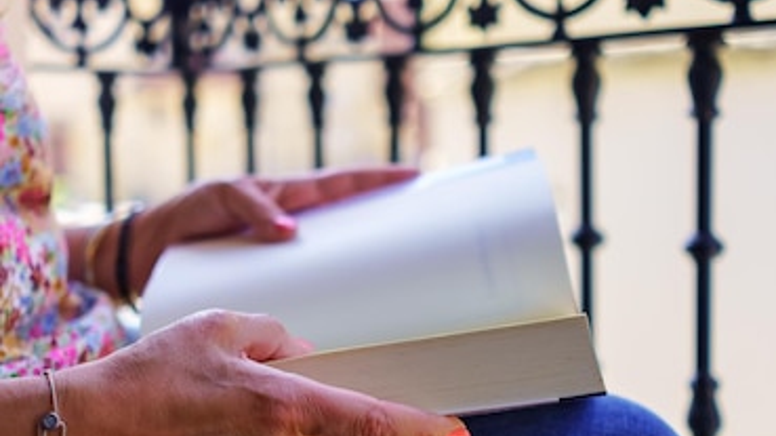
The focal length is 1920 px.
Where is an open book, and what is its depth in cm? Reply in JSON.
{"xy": [413, 291], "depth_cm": 108.5}
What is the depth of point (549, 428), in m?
1.11
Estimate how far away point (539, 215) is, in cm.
111.2
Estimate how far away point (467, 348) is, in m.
0.99
